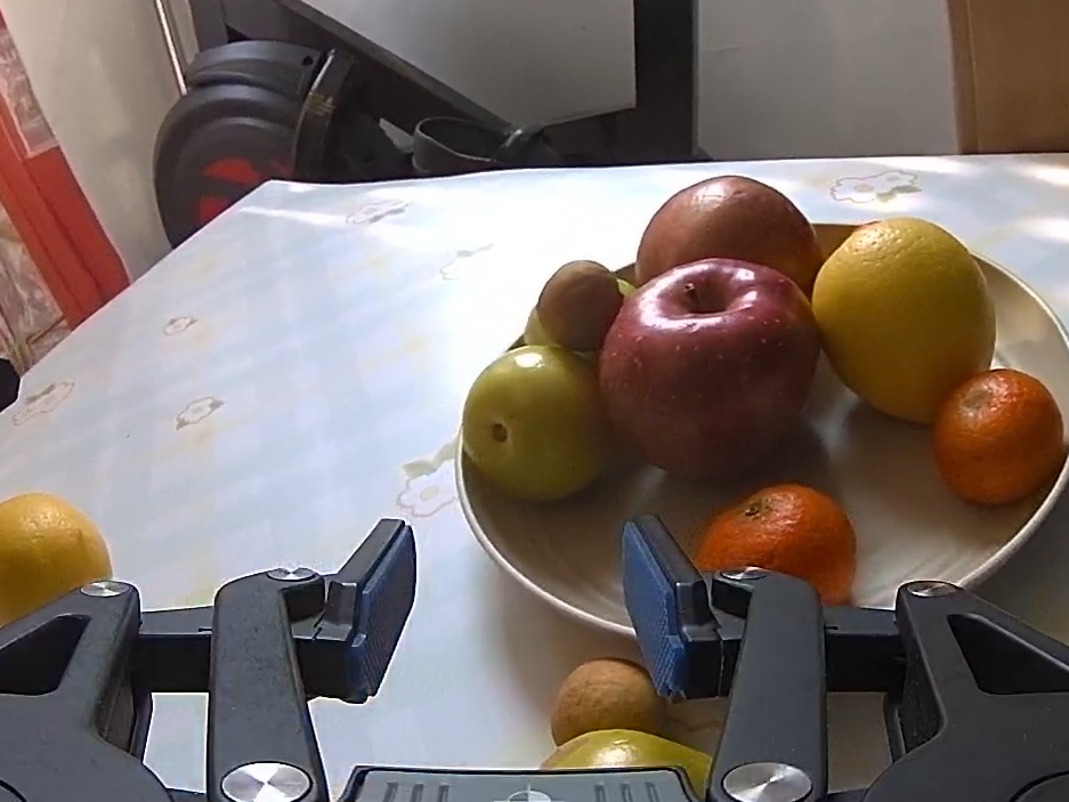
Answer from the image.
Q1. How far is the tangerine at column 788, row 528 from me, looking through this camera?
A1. approximately 19.0 centimeters

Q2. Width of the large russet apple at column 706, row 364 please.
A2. approximately 5.8 centimeters

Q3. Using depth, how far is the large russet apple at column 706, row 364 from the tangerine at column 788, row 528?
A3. approximately 4.9 centimeters

